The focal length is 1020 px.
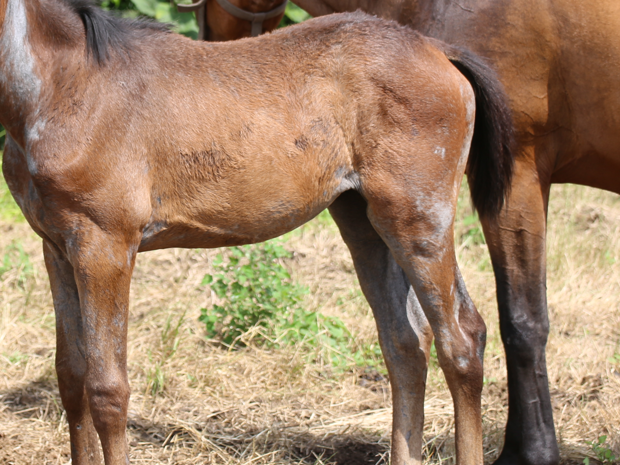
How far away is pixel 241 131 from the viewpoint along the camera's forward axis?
10.9 feet

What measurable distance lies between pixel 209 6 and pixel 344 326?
5.89 feet

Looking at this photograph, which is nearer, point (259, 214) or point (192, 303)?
point (259, 214)

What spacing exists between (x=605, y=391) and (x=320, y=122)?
95.6 inches

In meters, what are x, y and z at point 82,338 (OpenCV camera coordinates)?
(-0.77, 0.36, 3.44)

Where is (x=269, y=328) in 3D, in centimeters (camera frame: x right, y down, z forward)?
(-21, 49, 534)

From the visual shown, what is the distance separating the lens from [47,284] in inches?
236

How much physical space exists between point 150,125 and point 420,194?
0.91m

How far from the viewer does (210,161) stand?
3.27m

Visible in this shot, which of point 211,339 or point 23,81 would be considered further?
point 211,339

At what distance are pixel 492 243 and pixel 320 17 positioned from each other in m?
1.13

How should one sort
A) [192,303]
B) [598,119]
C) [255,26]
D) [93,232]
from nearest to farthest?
[93,232], [598,119], [255,26], [192,303]

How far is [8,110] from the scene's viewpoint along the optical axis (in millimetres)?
3154

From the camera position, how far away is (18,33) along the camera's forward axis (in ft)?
10.2

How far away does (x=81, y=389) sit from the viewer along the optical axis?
3451 millimetres

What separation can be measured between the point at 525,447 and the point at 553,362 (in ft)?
4.15

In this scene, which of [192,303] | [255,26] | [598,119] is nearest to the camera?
[598,119]

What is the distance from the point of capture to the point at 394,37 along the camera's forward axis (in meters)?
3.51

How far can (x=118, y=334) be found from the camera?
10.5 feet

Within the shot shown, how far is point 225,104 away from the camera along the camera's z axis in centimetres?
333

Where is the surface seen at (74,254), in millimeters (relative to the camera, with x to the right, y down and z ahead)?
(-737, 72, 3154)

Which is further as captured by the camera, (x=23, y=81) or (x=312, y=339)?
(x=312, y=339)

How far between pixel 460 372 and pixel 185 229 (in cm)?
104
